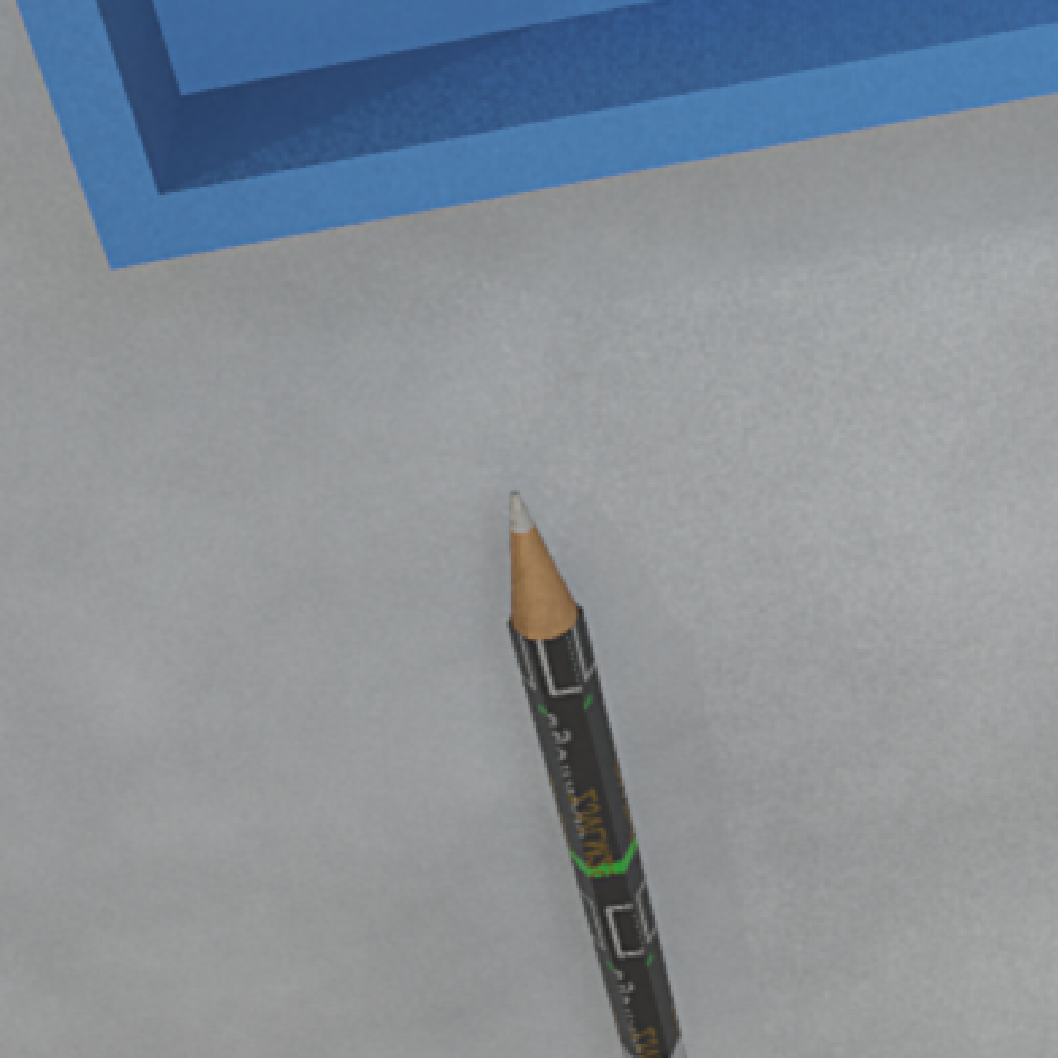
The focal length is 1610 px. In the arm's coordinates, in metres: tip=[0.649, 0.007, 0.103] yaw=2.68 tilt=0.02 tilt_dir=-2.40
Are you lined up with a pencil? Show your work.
Pencil: pixel (591, 805)
Going straight down, the gripper lands at: (374, 189)
Error right in the image ≈ 0.032 m
Error up in the image ≈ -0.109 m
Image right, in the arm's axes = (cos(yaw), sin(yaw)) = (cos(2.68), sin(2.68)) = (-0.895, 0.445)
Image up, in the arm's axes = (-sin(yaw), cos(yaw)) = (-0.445, -0.895)
Move = error right × image right + error up × image up = 0.032 × (-0.895, 0.445) + (-0.109) × (-0.445, -0.895) = (0.020, 0.112) m
New position = tip + move = (0.649, 0.007) + (0.020, 0.112) = (0.669, 0.119) m
Length of the move = √(0.020² + 0.112²) = 0.114 m
Lined up (within 0.02 m)? 0.114 ≥ 0.02, so no
